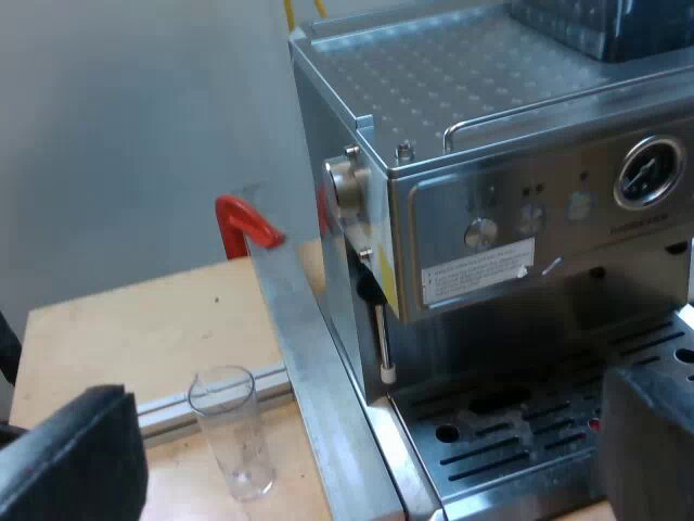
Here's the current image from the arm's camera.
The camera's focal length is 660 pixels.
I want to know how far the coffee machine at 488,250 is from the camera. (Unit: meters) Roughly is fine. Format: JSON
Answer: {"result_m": 0.37}
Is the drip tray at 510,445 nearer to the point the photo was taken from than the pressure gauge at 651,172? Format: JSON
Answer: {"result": false}
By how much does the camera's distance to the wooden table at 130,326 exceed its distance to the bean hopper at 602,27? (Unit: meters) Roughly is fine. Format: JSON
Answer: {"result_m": 0.38}
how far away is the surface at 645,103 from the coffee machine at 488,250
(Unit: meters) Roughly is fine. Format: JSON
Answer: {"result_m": 0.11}
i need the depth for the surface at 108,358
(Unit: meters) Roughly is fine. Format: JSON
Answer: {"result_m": 0.74}
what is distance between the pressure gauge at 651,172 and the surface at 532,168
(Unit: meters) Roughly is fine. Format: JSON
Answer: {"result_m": 0.08}
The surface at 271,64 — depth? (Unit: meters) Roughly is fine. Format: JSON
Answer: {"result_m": 1.22}
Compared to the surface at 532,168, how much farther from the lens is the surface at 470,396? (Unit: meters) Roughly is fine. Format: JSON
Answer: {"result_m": 0.21}
